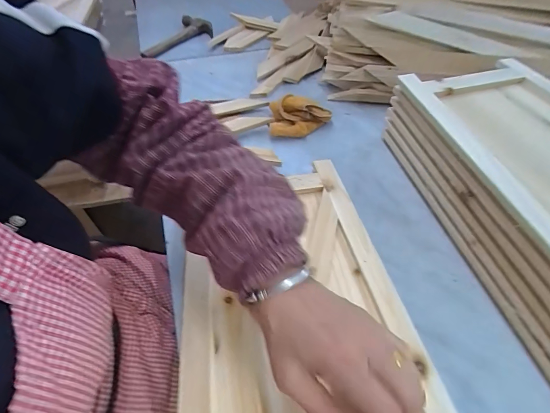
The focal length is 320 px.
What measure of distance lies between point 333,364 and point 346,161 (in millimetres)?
371

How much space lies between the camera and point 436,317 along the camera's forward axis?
0.364 m

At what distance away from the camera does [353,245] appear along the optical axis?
39.9cm

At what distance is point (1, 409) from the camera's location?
140mm

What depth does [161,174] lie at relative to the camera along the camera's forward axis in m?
0.246

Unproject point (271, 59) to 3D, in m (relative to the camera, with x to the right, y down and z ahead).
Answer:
(-0.007, -0.314, 0.691)

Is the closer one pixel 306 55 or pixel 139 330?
pixel 139 330

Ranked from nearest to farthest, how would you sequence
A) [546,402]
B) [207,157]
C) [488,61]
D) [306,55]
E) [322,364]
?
[322,364]
[207,157]
[546,402]
[488,61]
[306,55]

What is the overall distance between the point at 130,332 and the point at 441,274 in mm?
357

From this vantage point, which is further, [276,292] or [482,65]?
[482,65]

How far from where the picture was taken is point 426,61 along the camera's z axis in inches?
22.63

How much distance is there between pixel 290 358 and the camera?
208 millimetres

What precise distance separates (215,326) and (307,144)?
0.328m

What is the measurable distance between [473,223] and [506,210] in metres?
0.063

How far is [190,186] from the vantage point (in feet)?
0.797

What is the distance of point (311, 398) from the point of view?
20.8 cm

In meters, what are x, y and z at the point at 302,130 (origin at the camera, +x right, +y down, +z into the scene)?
(0.046, -0.128, 0.539)

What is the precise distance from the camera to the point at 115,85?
0.239m

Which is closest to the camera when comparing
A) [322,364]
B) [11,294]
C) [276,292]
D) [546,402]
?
[11,294]

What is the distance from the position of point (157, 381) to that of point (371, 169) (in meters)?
0.401

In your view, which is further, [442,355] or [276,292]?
[442,355]

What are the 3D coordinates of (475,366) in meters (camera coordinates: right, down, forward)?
(0.205, 0.164, 0.330)

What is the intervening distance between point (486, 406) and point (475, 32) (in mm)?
583
